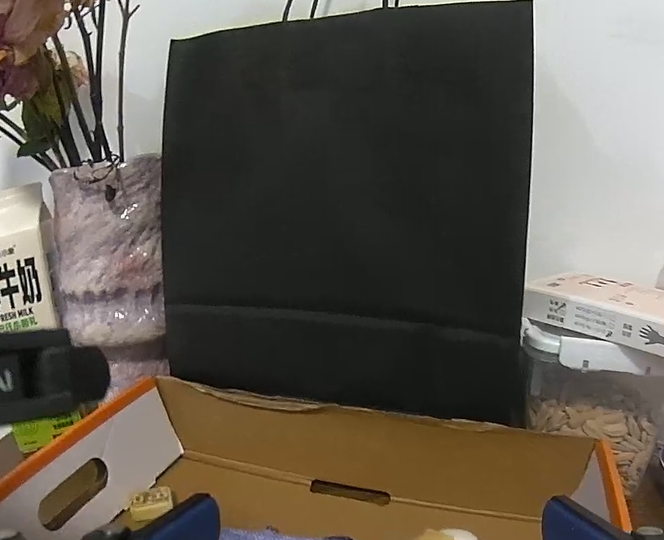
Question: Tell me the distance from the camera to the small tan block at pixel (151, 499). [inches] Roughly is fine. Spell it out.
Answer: twelve inches

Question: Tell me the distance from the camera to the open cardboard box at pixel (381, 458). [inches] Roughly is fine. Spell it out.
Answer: twelve inches

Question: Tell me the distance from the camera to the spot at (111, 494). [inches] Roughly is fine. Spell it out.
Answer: eleven inches

